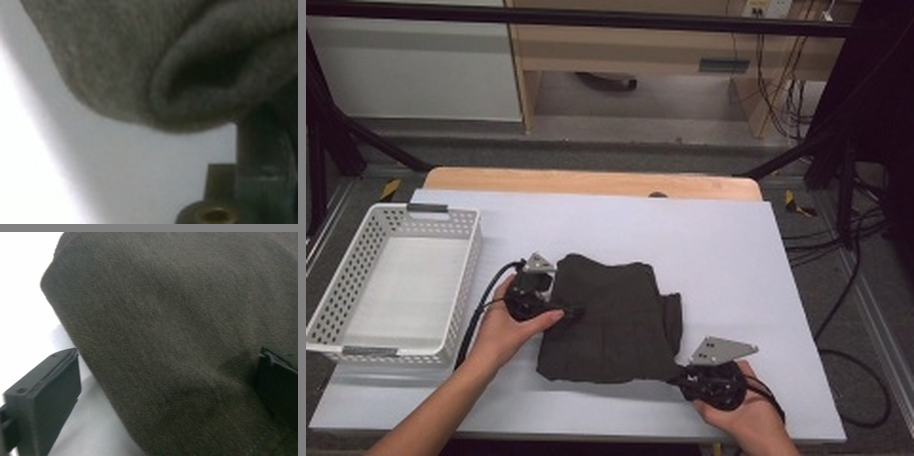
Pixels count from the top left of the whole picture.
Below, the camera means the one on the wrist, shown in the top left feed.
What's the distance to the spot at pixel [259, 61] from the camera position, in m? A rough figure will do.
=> It's 0.08 metres away.
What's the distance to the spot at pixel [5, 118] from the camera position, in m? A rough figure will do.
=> It's 0.15 metres away.
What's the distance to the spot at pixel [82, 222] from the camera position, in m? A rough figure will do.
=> It's 0.13 metres away.
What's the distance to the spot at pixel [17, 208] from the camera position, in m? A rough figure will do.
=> It's 0.14 metres away.
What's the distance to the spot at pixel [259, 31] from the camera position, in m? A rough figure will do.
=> It's 0.07 metres away.
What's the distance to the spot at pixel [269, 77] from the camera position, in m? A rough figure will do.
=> It's 0.08 metres away.
